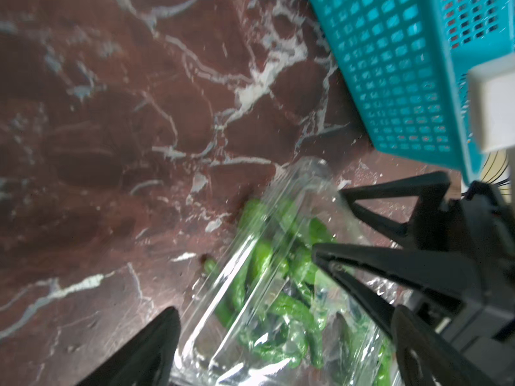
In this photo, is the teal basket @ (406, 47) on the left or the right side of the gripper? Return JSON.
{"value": "right"}
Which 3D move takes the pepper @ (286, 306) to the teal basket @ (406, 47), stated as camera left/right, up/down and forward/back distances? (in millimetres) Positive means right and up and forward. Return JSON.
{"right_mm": 94, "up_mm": 189, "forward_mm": 0}
